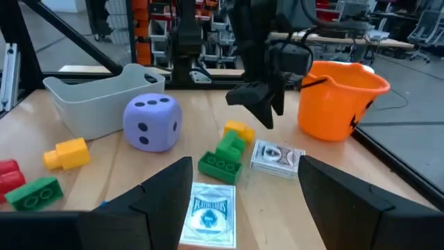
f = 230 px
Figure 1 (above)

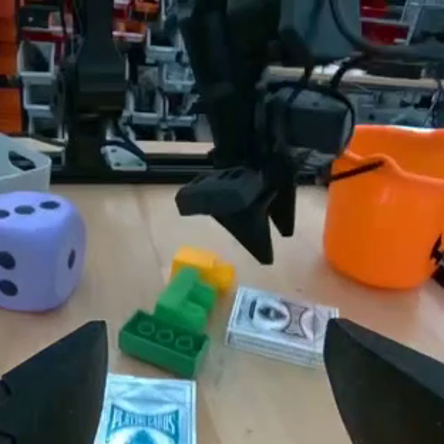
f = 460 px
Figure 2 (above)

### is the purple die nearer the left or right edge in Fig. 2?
left

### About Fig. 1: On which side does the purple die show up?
left

